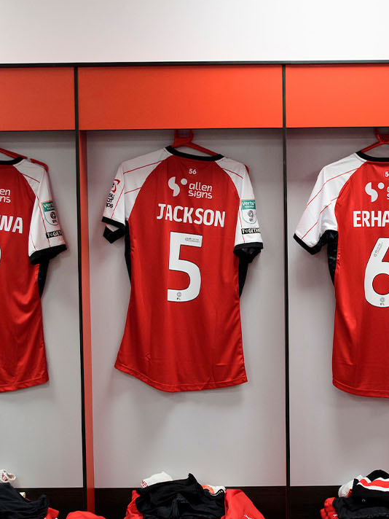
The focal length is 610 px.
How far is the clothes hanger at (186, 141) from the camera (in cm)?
277.9
